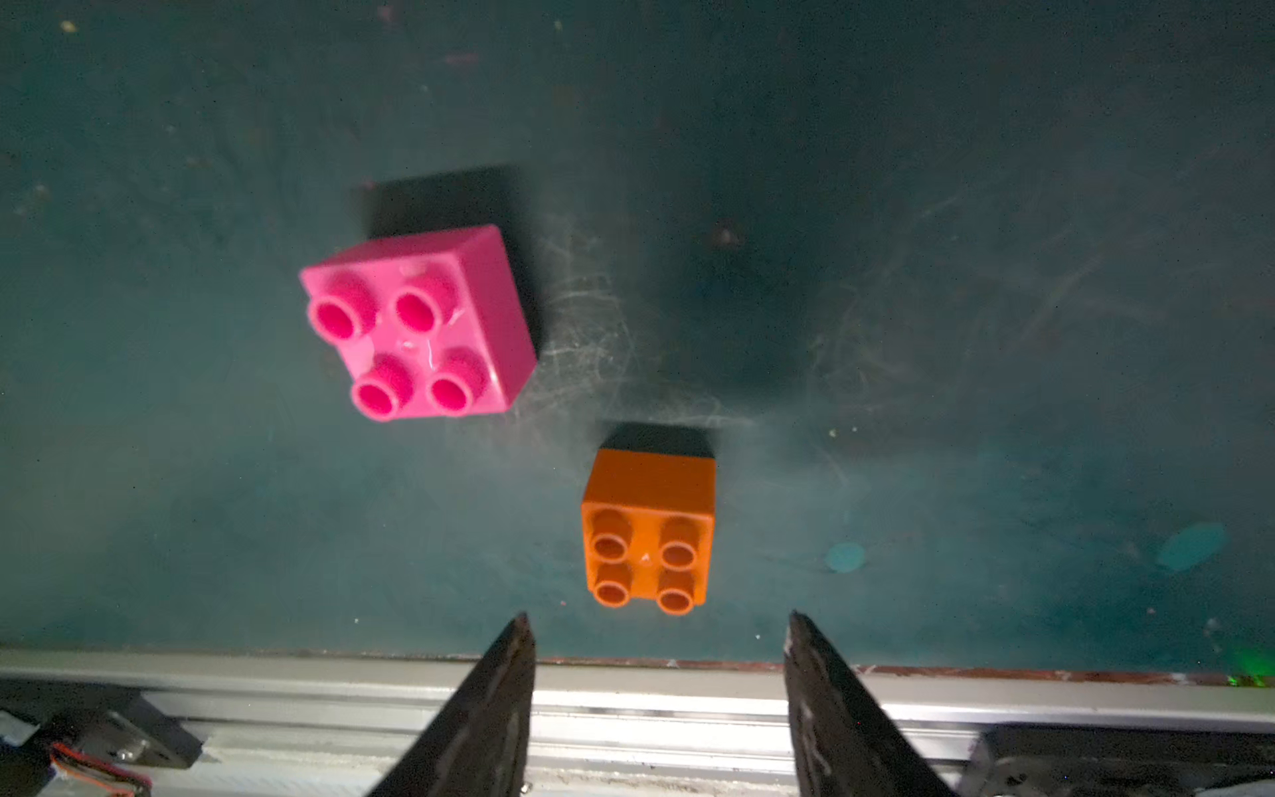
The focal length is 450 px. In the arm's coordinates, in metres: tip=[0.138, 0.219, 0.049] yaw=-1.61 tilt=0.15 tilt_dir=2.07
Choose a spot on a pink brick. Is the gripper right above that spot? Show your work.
Pink brick: at (414, 300)
Going straight down, the gripper lands at: (659, 565)
Gap right in the picture: about -0.047 m
Gap up in the picture: about 0.062 m
Picture right, in the arm's axes = (cos(yaw), sin(yaw)) = (cos(-1.61), sin(-1.61)) = (-0.039, -0.999)
Picture up, in the arm's axes = (-sin(yaw), cos(yaw)) = (0.999, -0.039)
Move = gap right * picture right + gap up * picture up = -0.047 * (-0.039, -0.999) + 0.062 * (0.999, -0.039) = (0.064, 0.045) m
Target = tip + move = (0.138, 0.219) + (0.064, 0.045) = (0.202, 0.264) m
Distance to move = sqrt(0.064^2 + 0.045^2) = 0.078 m
Lined up (within 0.02 m)? 0.078 >= 0.02, so no
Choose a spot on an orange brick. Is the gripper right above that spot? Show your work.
Orange brick: at (648, 507)
Going straight down, the gripper lands at: (659, 565)
Gap right in the picture: about -0.004 m
Gap up in the picture: about 0.016 m
Picture right, in the arm's axes = (cos(yaw), sin(yaw)) = (cos(-1.61), sin(-1.61)) = (-0.039, -0.999)
Picture up, in the arm's axes = (-sin(yaw), cos(yaw)) = (0.999, -0.039)
Move = gap right * picture right + gap up * picture up = -0.004 * (-0.039, -0.999) + 0.016 * (0.999, -0.039) = (0.016, 0.003) m
Target = tip + move = (0.138, 0.219) + (0.016, 0.003) = (0.154, 0.222) m
Distance to move = sqrt(0.016^2 + 0.003^2) = 0.016 m
Lined up (within 0.02 m)? 0.016 < 0.02, so yes
